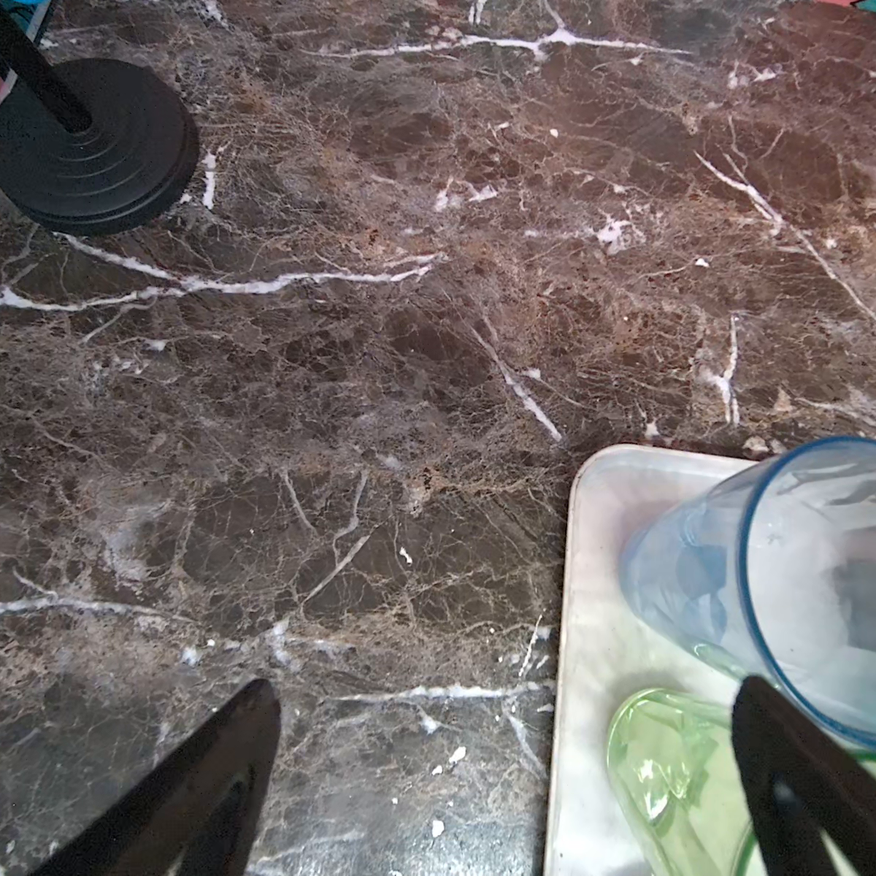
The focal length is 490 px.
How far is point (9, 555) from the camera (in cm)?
24.9
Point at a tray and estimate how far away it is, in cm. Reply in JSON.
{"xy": [615, 658], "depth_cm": 26.3}
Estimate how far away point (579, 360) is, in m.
0.309
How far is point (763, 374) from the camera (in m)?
0.319
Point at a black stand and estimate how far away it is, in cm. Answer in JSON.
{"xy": [94, 135], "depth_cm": 29.1}
